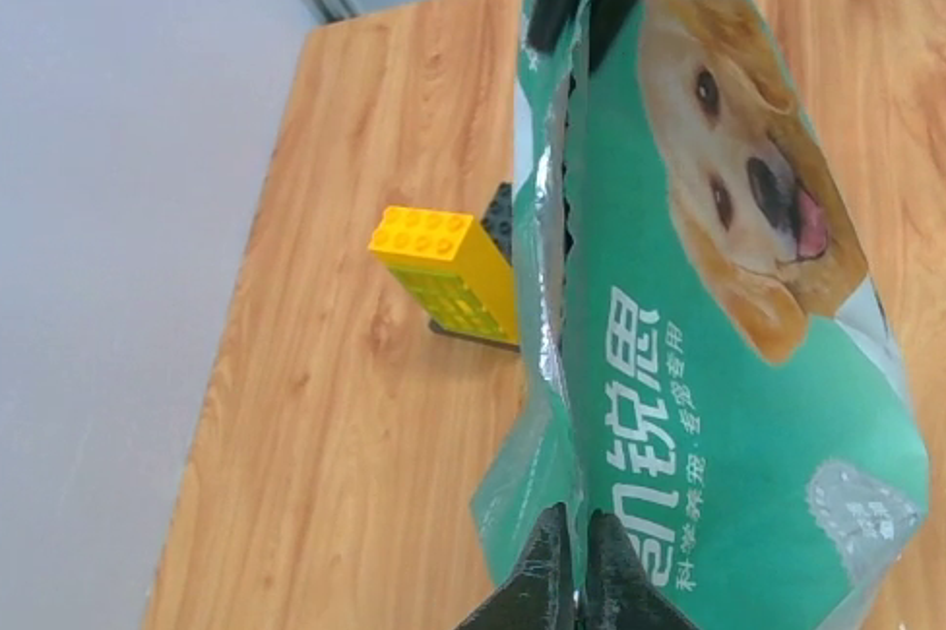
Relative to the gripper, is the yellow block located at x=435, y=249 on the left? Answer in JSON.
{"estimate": true}
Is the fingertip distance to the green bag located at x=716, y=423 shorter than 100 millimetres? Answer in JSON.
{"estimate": true}
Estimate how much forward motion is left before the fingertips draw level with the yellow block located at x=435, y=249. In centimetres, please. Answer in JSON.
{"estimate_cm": 30.4}
